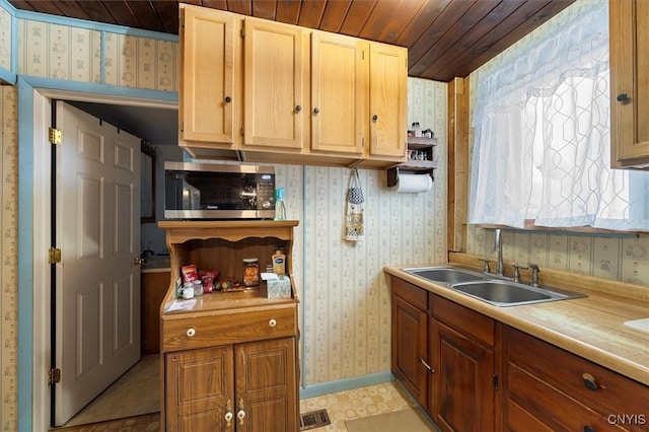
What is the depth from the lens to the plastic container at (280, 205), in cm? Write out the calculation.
Edges: (280, 187), (280, 220)
Physical size parallel to the image plane ≈ 23.0 cm
Apparent size = 220 - 187 = 33 px
Focal length ≈ 260 px
Distance from the camera = focal length × physical size / apparent size = 260 × 23.0 / 33 = 181.2 cm
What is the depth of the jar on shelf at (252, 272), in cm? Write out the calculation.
Edges: (251, 258), (251, 286)
Physical size parallel to the image plane ≈ 17.9 cm
Apparent size = 286 - 258 = 28 px
Distance from the camera = focal length × physical size / apparent size = 260 × 17.9 / 28 = 166.2 cm
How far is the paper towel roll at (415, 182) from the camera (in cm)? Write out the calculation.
Edges: (393, 186), (432, 185)
Physical size parallel to the image plane ≈ 29.2 cm
Apparent size = √((432 - 393)² + (186 - 185)²) = 39 px
Distance from the camera = focal length × physical size / apparent size = 260 × 29.2 / 39 = 194.7 cm
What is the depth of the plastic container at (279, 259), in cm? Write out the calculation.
Edges: (279, 246), (279, 275)
Physical size parallel to the image plane ≈ 17.2 cm
Apparent size = 275 - 246 = 29 px
Distance from the camera = focal length × physical size / apparent size = 260 × 17.2 / 29 = 154.2 cm
